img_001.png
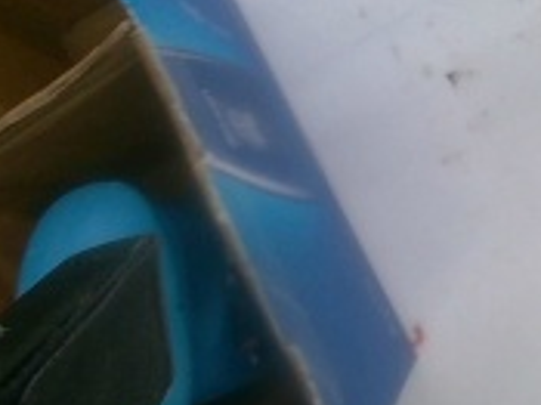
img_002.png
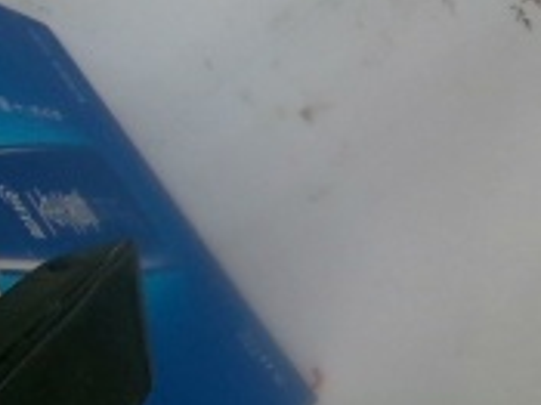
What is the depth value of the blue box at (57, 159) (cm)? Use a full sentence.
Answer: As far as I can tell, the blue box at (57, 159) is 28.5 centimetres from the camera.
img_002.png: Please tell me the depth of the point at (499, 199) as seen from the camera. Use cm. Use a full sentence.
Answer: The point at (499, 199) sits 32.1 centimetres from the camera.
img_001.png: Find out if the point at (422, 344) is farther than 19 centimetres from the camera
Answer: Yes.
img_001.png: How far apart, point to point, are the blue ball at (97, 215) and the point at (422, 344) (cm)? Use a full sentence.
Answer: The blue ball at (97, 215) and the point at (422, 344) sit about 19.6 centimetres from each other.
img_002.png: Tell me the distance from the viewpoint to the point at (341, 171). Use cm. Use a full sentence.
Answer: The distance between the lens and the point at (341, 171) is 34.2 centimetres.
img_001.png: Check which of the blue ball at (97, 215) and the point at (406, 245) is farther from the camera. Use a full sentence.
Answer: Of the blue ball at (97, 215) and the point at (406, 245), the one with the larger depth is the point at (406, 245).
